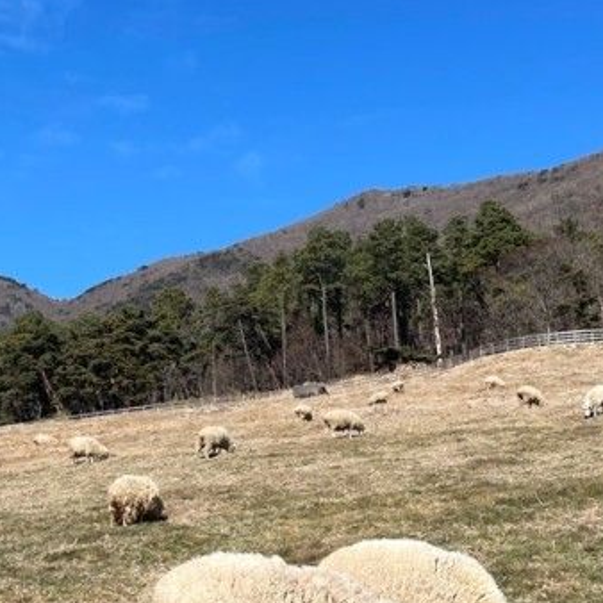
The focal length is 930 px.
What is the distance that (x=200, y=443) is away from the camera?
37821mm

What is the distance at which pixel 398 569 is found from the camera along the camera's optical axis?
11415mm

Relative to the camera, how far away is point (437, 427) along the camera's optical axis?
36845 mm

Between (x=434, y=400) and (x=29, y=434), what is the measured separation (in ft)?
89.3

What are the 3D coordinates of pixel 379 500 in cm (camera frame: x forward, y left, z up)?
(2159, -172, -457)

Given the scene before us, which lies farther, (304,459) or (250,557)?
(304,459)

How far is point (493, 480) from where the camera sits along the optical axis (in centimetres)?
2240

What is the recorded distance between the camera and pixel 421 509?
19930mm

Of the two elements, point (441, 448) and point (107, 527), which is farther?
point (441, 448)

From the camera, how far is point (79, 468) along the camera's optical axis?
3756 cm

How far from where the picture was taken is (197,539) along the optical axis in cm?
1907

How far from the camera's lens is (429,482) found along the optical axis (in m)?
23.4

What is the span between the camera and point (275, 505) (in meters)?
22.6

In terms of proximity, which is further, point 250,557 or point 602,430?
point 602,430

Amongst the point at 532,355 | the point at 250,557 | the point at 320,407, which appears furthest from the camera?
the point at 532,355

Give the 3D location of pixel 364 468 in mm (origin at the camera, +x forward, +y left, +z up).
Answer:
(27382, -1776, -4875)

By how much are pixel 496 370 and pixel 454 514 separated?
44836 mm

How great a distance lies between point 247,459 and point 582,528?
61.9ft

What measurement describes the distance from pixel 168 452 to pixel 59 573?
24.7 meters

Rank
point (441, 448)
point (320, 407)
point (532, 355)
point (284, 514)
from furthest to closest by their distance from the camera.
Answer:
point (532, 355) > point (320, 407) > point (441, 448) > point (284, 514)

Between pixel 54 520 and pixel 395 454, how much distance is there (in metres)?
11.4

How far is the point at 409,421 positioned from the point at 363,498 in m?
19.3

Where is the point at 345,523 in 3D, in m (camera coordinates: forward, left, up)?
(19.48, -0.86, -4.62)
